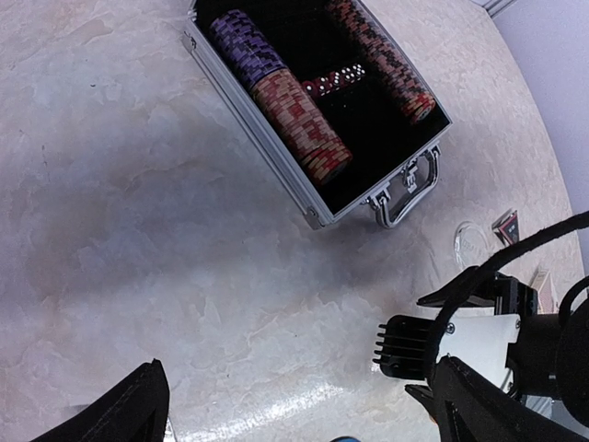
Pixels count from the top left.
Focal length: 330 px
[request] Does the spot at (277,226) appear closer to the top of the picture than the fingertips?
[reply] yes
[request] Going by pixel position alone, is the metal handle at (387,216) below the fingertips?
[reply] no
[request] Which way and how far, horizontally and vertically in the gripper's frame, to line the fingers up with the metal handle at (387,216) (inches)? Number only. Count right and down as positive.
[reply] 3.1, 1.1
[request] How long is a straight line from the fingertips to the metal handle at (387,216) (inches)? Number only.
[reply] 7.8
